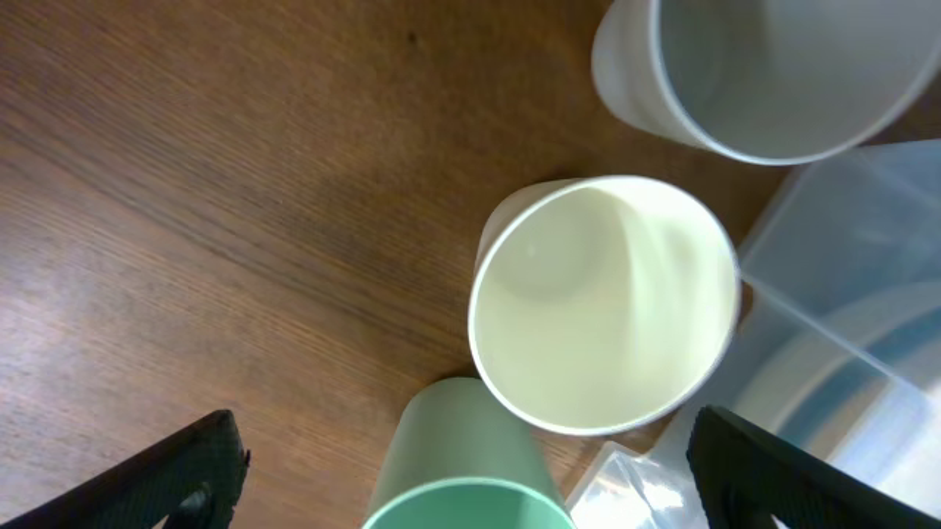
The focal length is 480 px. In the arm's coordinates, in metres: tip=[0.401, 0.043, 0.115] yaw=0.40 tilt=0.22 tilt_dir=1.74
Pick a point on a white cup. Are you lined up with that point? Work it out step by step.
White cup: pixel (603, 315)
Spot straight below the gripper: (456, 276)
Gap right in the picture ≈ 0.060 m
Gap up in the picture ≈ -0.010 m
Picture right, in the arm's axes = (cos(yaw), sin(yaw)) = (cos(0.40), sin(0.40)) = (0.921, 0.389)
Picture up, in the arm's axes = (-sin(yaw), cos(yaw)) = (-0.389, 0.921)
Move = gap right × picture right + gap up × picture up = 0.060 × (0.921, 0.389) + (-0.010) × (-0.389, 0.921) = (0.059, 0.014) m
Target = tip + move = (0.401, 0.043) + (0.059, 0.014) = (0.460, 0.057) m
Length of the move = √(0.059² + 0.014²) = 0.061 m
Lined up (within 0.02 m)? 0.061 ≥ 0.02, so no
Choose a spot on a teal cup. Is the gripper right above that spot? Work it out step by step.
Teal cup: pixel (465, 479)
Spot straight below the gripper: (456, 276)
Gap right in the picture ≈ 0.000 m
Gap up in the picture ≈ -0.043 m
Picture right, in the arm's axes = (cos(yaw), sin(yaw)) = (cos(0.40), sin(0.40)) = (0.921, 0.389)
Picture up, in the arm's axes = (-sin(yaw), cos(yaw)) = (-0.389, 0.921)
Move = gap right × picture right + gap up × picture up = 0.000 × (0.921, 0.389) + (-0.043) × (-0.389, 0.921) = (0.017, -0.040) m
Target = tip + move = (0.401, 0.043) + (0.017, -0.040) = (0.418, 0.003) m
Length of the move = √(0.017² + (-0.040)²) = 0.043 m
Lined up (within 0.02 m)? 0.043 ≥ 0.02, so no
